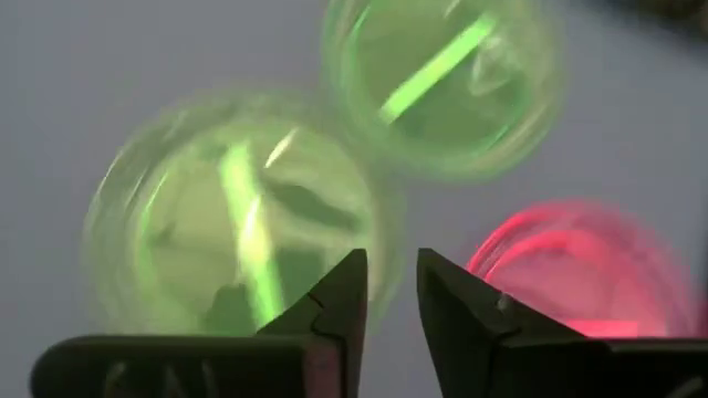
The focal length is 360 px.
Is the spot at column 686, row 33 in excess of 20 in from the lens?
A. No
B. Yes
A
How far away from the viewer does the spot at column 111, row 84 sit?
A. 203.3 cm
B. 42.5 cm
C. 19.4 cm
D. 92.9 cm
C
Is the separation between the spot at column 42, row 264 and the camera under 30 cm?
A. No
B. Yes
B
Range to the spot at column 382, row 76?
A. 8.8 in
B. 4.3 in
A
